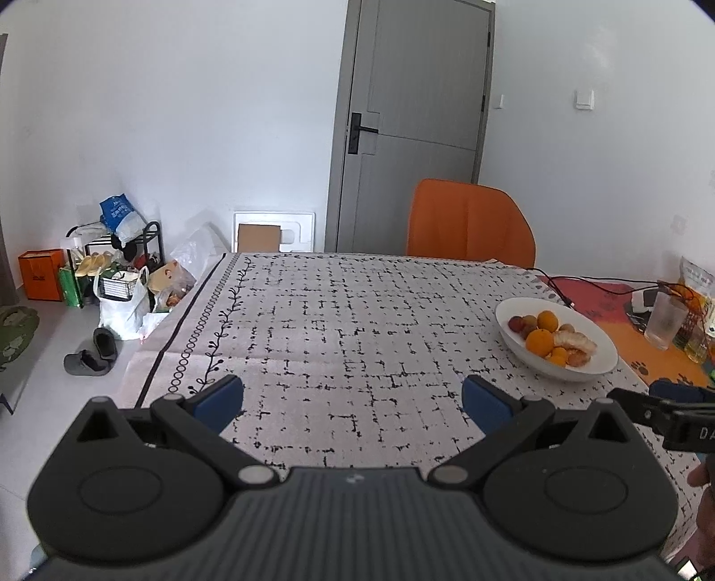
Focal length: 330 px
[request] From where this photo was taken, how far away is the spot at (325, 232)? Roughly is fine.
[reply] 74 in
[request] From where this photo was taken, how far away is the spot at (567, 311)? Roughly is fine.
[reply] 19 in
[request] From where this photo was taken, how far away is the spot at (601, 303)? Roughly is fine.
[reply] 25 in
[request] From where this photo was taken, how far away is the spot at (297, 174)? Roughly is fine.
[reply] 68 in
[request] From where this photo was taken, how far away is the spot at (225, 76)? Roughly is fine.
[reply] 55 in
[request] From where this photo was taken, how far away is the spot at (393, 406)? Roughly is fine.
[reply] 13 in
